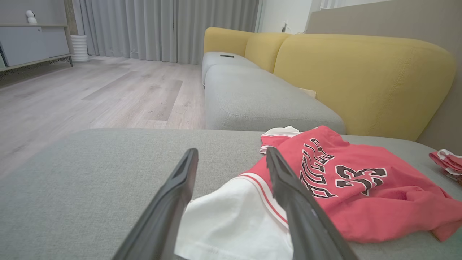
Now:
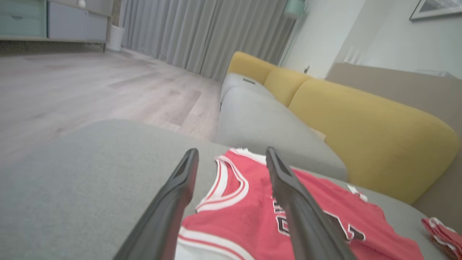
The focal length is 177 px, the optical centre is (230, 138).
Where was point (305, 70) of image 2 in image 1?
[283, 29]
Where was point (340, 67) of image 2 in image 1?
[318, 15]
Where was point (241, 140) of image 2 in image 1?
[226, 118]
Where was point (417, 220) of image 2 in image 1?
[425, 156]
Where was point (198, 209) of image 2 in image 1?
hidden
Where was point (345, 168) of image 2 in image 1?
[342, 120]
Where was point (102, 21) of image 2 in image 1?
[59, 33]
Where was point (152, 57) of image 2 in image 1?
[124, 57]
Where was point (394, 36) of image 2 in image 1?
out of view
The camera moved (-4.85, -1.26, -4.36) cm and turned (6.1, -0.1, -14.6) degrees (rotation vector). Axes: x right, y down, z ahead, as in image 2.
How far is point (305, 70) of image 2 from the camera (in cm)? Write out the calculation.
In image 1: (283, 29)
Lens distortion: small
Without the rotation = (283, 29) rotated by (-6.1, 0.1, 14.6) degrees = (303, 69)
Disparity in x = 303 - 305 = -2 px, too small to triangulate
Depth by eye: about 228.4 cm
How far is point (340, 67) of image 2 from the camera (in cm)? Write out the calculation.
In image 1: (318, 15)
Lens distortion: small
Without the rotation = (318, 15) rotated by (-6.1, 0.1, 14.6) degrees = (338, 65)
Disparity in x = 338 - 340 = -2 px, too small to triangulate
Depth by eye: about 164.2 cm
